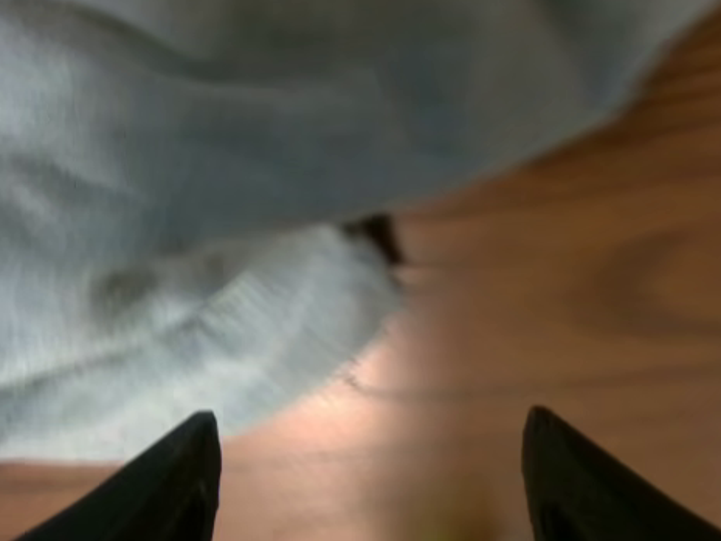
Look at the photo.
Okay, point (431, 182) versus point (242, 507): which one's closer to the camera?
Point (431, 182), I think.
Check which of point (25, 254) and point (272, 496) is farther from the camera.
That would be point (272, 496).
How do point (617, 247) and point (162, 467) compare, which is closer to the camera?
point (162, 467)
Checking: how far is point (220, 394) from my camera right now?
Maybe 6.8 inches.
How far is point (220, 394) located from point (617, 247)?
I'd say 5.4 inches.
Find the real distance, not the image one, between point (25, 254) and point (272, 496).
About 4.7 inches apart.
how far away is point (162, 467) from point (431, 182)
I get 4.0 inches.
